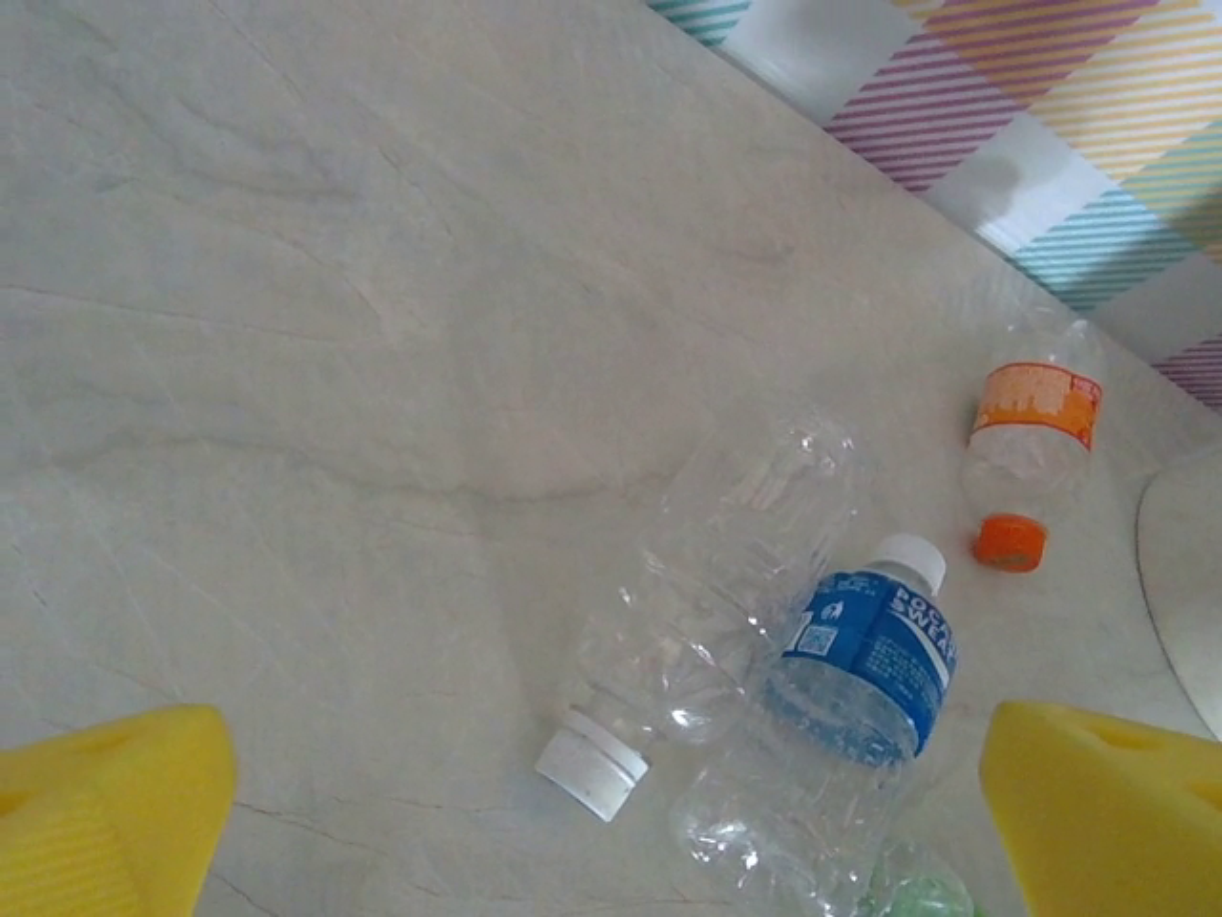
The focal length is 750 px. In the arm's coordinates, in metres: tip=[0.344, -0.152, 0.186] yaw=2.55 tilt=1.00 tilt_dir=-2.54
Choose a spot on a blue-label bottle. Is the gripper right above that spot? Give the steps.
Blue-label bottle: at (860, 669)
Spot straight below the gripper: (329, 790)
Offset right in the picture: about 0.160 m
Offset up in the picture: about 0.038 m
Picture right, in the arm's axes = (cos(yaw), sin(yaw)) = (cos(2.55), sin(2.55)) = (-0.830, 0.558)
Picture up, in the arm's axes = (-sin(yaw), cos(yaw)) = (-0.558, -0.830)
Move = offset right * picture right + offset up * picture up = 0.160 * (-0.830, 0.558) + 0.038 * (-0.558, -0.830) = (-0.154, 0.058) m
New position = tip + move = (0.344, -0.152) + (-0.154, 0.058) = (0.190, -0.094) m
Distance to move = sqrt((-0.154)^2 + 0.058^2) = 0.165 m
Lined up (within 0.02 m)? 0.165 >= 0.02, so no
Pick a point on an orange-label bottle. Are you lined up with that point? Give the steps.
Orange-label bottle: at (1032, 449)
Spot straight below the gripper: (329, 790)
Offset right in the picture: about 0.326 m
Offset up in the picture: about 0.166 m
Picture right, in the arm's axes = (cos(yaw), sin(yaw)) = (cos(2.55), sin(2.55)) = (-0.830, 0.558)
Picture up, in the arm's axes = (-sin(yaw), cos(yaw)) = (-0.558, -0.830)
Move = offset right * picture right + offset up * picture up = 0.326 * (-0.830, 0.558) + 0.166 * (-0.558, -0.830) = (-0.363, 0.044) m
New position = tip + move = (0.344, -0.152) + (-0.363, 0.044) = (-0.019, -0.108) m
Distance to move = sqrt((-0.363)^2 + 0.044^2) = 0.366 m
Lined up (within 0.02 m)? 0.366 >= 0.02, so no
